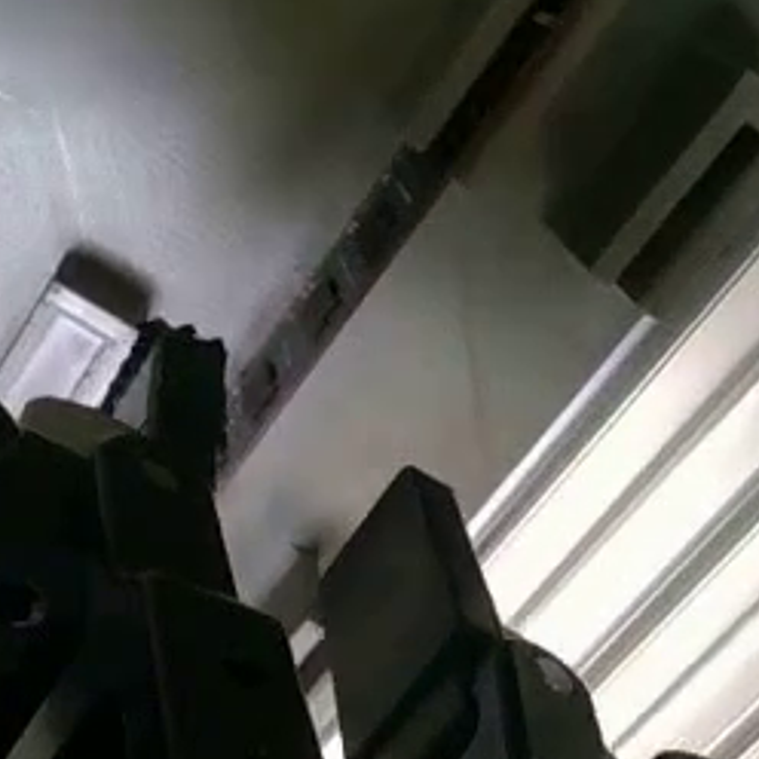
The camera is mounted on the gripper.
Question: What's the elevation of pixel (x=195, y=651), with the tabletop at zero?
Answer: 12.9 centimetres

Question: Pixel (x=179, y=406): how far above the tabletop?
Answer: 7.8 centimetres

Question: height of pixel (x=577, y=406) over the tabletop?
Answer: 0.0 centimetres

